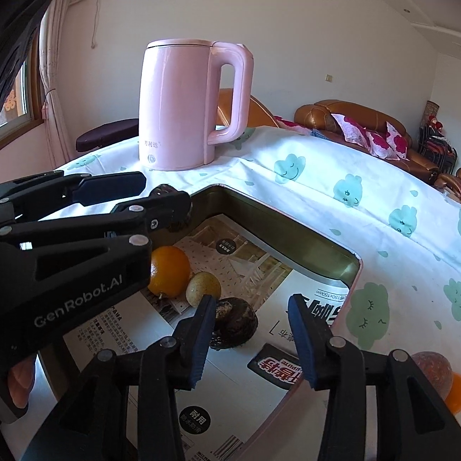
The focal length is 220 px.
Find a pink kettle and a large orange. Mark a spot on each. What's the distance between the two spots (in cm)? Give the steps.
Pink kettle: pixel (179, 88), depth ≈ 24.2 cm
Large orange: pixel (170, 263), depth ≈ 14.3 cm
Difference in the image plane ≈ 24.1 cm
Depth difference = 24.2 − 14.3 = 9.9 cm
Total distance = √(difference in the image plane² + depth difference²) = √(24.1² + 9.9²) = 26.1 cm
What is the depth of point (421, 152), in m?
2.54
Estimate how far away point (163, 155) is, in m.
0.30
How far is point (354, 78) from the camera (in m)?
1.92
